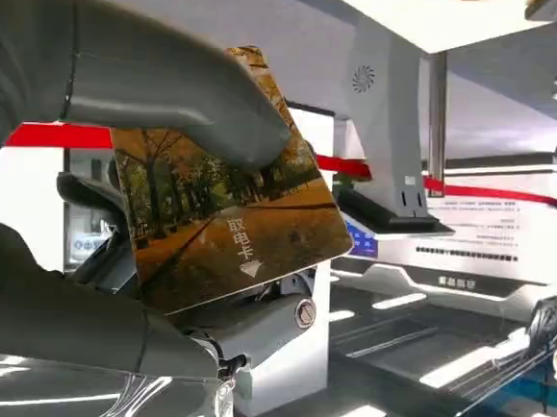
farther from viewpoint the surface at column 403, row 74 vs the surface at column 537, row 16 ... The surface at column 403, row 74.
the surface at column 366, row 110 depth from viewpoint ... 143 centimetres.
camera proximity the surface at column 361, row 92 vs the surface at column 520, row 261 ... The surface at column 361, row 92.
